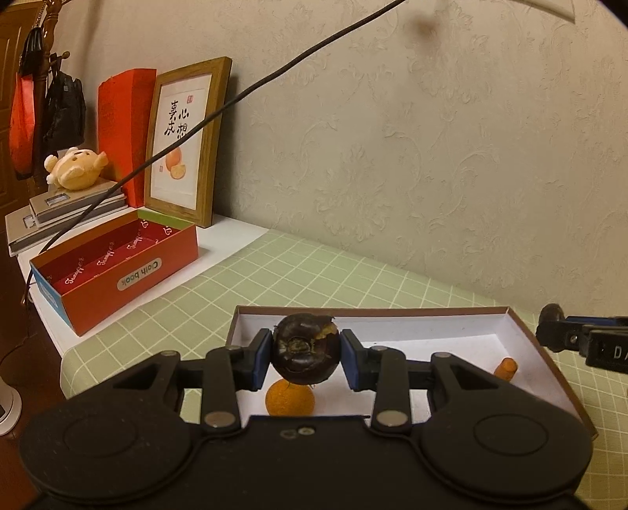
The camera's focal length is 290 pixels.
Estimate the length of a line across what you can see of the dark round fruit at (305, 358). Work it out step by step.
Real size ≈ 3.6 cm
Endpoints: (303, 385), (309, 313)
Apparent size = √((309 − 303)² + (385 − 313)²) = 72 px
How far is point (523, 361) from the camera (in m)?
0.26
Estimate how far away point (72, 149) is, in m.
0.62
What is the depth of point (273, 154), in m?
0.52
